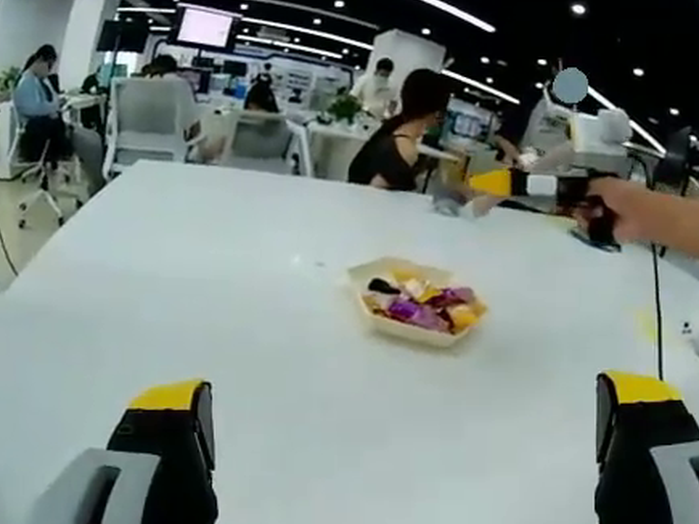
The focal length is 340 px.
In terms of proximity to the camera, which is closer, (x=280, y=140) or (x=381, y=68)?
(x=280, y=140)

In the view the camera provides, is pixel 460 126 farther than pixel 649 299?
Yes

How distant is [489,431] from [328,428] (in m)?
0.16

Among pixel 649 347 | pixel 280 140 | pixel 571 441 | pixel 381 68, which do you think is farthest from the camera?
pixel 381 68

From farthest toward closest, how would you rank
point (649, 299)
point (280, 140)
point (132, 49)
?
1. point (132, 49)
2. point (280, 140)
3. point (649, 299)

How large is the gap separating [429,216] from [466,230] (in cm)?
12.0

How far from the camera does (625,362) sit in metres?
0.42

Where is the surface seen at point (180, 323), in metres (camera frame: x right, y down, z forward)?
(-0.200, 0.076, 0.363)

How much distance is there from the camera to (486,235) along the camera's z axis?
0.93 metres

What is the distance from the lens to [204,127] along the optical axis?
1916mm

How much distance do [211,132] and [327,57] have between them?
453.4cm

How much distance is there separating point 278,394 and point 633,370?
1.789ft

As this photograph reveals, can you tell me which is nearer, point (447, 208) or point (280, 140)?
point (447, 208)

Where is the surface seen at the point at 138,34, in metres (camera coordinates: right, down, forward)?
(-2.261, -2.150, 2.381)

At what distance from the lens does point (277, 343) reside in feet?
1.25

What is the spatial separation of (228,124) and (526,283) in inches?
63.82

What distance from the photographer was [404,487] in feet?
0.78

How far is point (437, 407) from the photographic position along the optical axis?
32.9cm

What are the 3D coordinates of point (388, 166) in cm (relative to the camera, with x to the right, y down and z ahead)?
(13.2, -33.5, 115.9)

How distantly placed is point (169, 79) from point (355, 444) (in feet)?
5.86

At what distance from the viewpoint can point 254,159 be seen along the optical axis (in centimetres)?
177.4

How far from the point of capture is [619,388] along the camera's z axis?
7.6 centimetres

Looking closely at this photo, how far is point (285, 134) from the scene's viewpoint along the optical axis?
173.9cm
